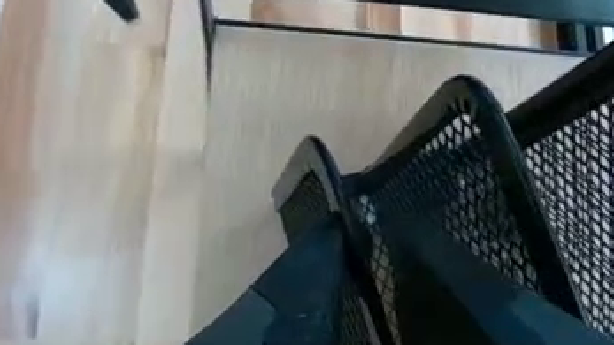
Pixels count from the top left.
Depth of the point at column 570, row 342 from the viewer? Answer: 6.2 cm
What distance is the point at column 149, row 6 from the camera at? Answer: 32.9 cm
Work out how far the point at column 322, row 335 is from the camera's viewpoint. Answer: 6.8 cm
